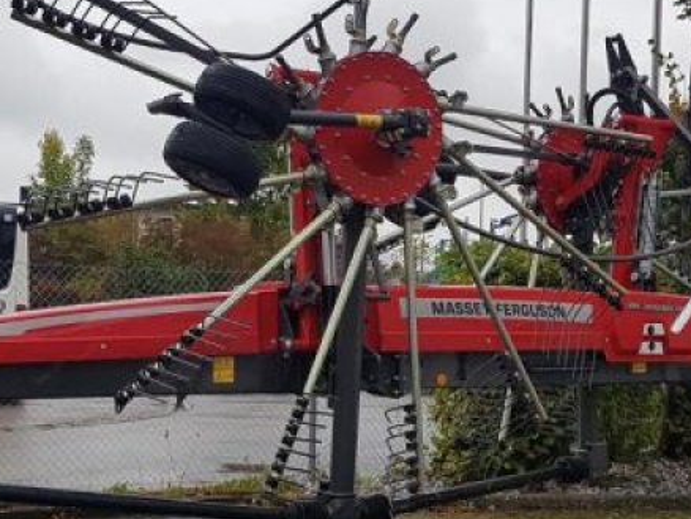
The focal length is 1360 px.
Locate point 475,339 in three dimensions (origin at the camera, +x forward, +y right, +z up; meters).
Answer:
(6.40, 0.61, -0.38)

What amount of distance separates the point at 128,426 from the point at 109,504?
12009mm

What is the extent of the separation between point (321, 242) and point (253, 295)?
1.21 feet

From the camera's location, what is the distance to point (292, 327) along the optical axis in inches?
228

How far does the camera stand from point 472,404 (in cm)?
1064

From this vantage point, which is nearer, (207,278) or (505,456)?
(505,456)

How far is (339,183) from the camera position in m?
5.29

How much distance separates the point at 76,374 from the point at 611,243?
10.4ft

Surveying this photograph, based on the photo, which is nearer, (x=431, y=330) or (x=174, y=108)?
(x=174, y=108)

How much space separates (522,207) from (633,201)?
126 centimetres

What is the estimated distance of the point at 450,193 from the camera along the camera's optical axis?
6.17 meters

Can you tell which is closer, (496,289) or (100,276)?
(496,289)

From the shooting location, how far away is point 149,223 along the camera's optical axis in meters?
16.2

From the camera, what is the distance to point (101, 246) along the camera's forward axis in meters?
22.0

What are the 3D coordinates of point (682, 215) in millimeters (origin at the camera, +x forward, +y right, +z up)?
(11749, 2913, 381)

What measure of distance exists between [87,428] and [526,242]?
419 inches

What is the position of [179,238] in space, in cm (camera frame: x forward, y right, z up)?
(2441, -299, 36)

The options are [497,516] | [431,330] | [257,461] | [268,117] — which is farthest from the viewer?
[257,461]

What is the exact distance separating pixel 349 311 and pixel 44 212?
129cm

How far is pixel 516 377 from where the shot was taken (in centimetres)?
628

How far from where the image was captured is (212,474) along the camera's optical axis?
1238 centimetres

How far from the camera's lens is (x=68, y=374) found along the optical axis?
5.48 m

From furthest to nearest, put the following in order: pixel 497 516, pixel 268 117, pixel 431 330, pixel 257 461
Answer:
1. pixel 257 461
2. pixel 497 516
3. pixel 431 330
4. pixel 268 117
